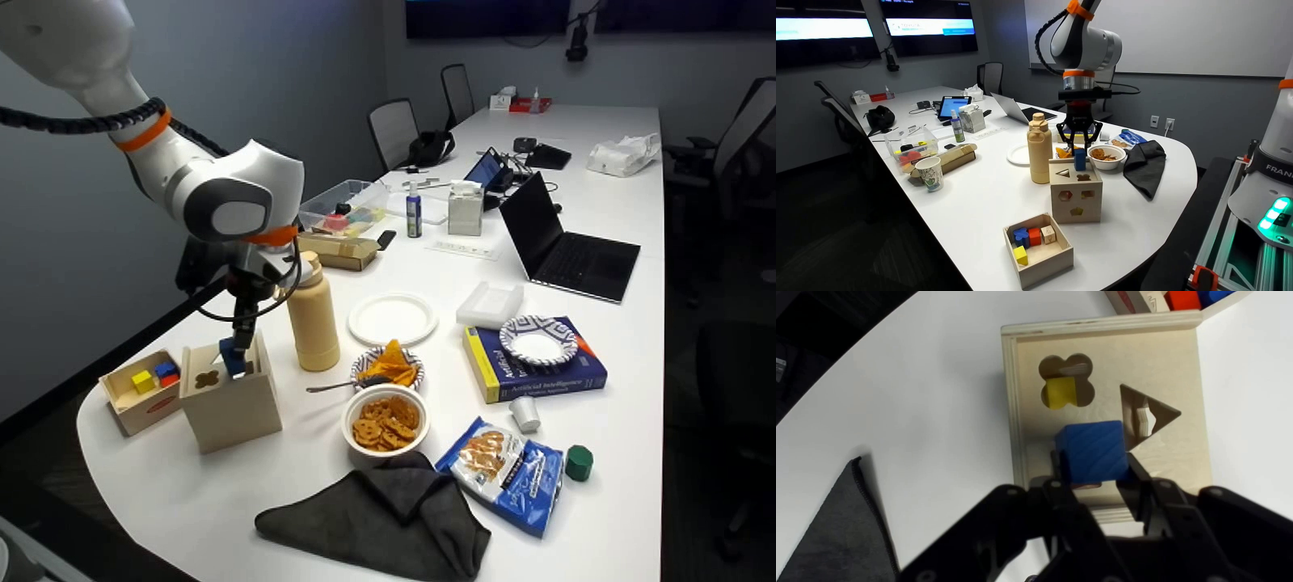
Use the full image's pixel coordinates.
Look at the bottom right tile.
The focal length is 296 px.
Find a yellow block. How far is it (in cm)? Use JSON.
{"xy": [1061, 392], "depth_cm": 21.0}
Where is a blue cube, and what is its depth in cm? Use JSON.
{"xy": [1097, 450], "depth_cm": 15.2}
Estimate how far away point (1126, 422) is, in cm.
21.3
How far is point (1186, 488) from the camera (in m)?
0.208
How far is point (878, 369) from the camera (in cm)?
33.6
